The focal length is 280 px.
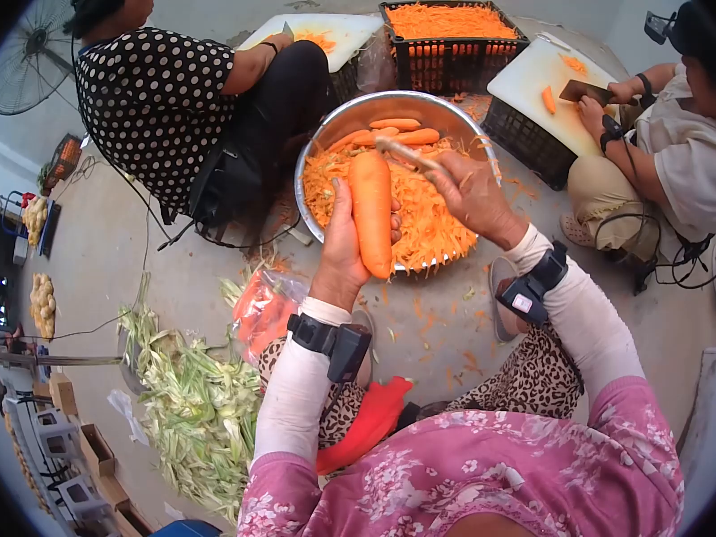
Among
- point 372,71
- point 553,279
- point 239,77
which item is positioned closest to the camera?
point 553,279

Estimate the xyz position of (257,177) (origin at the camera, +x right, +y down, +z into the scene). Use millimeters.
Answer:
(-242, -216, 603)

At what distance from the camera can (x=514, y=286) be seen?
10.78 inches

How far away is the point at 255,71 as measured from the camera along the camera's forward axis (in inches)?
17.61

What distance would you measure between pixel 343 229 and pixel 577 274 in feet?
0.92

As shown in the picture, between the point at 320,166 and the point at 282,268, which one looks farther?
the point at 282,268

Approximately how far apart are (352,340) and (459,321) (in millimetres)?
533

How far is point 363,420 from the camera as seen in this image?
14.86 inches

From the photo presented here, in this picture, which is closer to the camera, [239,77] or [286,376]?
[286,376]

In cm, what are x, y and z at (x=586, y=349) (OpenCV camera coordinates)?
(27.5, 10.1, 23.6)

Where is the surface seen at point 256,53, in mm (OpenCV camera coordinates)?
(-223, -464, 431)

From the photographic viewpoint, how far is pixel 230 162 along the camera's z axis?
0.54 m

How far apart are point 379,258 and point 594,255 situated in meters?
0.90

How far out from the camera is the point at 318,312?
30.9 centimetres

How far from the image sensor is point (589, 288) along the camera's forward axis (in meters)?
0.23

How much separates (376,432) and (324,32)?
112.4 centimetres

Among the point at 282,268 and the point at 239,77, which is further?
the point at 282,268

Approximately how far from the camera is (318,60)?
50.9cm

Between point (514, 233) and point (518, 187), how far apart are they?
644 mm

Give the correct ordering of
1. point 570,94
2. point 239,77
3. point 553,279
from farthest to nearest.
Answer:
point 570,94 → point 239,77 → point 553,279

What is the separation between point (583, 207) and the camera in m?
0.43

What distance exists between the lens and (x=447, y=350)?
72.4cm

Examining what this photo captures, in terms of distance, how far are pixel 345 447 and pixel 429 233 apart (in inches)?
19.23
